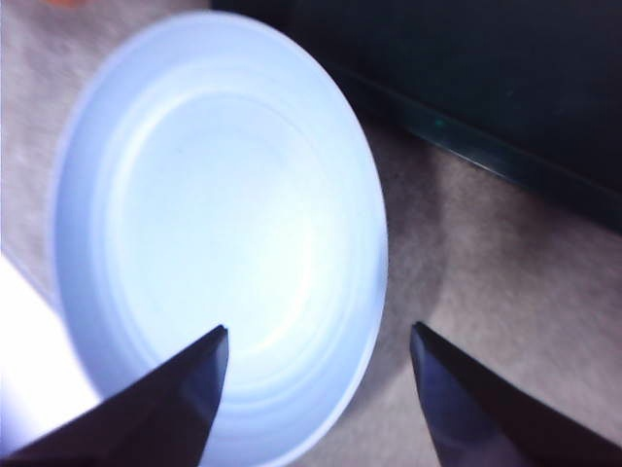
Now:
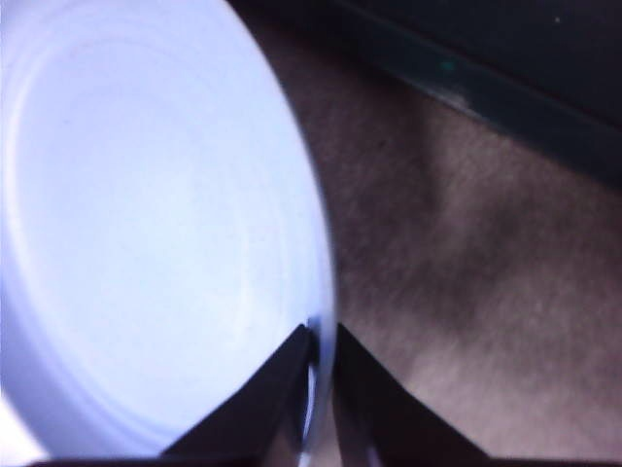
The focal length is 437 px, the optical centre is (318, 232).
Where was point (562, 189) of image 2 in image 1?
[520, 205]
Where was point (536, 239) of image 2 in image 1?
[505, 241]
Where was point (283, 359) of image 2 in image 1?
on the gripper
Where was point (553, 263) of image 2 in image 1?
[517, 258]
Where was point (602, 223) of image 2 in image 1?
[548, 228]
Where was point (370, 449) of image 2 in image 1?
on the gripper
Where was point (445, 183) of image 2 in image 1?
[440, 202]
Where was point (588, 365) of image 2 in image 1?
[547, 334]
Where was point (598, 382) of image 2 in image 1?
[555, 348]
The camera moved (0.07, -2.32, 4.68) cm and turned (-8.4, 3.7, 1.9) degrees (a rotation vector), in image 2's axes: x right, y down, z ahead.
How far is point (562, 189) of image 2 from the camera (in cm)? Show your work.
In image 1: (520, 205)
Lens distortion: small
Without the rotation = (520, 205) rotated by (8.4, -3.7, -1.9) degrees = (488, 135)
Parallax in x = 488 − 562 = -74 px
Pixels from centre = 488 − 318 = 170 px
Depth = (focal length × move right − pixels from centre × move ahead) / parallax = (437 × 0.07 − 170 × 4.68) / (-74) = (30.59 − 795.6) / (-74) = -765.01 / (-74) = 10.3 cm
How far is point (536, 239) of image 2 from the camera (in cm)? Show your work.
In image 1: (505, 241)
Lens distortion: small
Without the rotation = (505, 241) rotated by (8.4, -3.7, -1.9) degrees = (473, 172)
Parallax in y = 172 − 239 = -67 px
Pixels from centre = 172 − 232 = -60 px
Depth = (focal length × move down − pixels from centre × move ahead) / parallax = (437 × (-2.32) − (-60) × 4.68) / (-67) = (-1013.84 − (-280.8)) / (-67) = -733.04 / (-67) = 10.9 cm
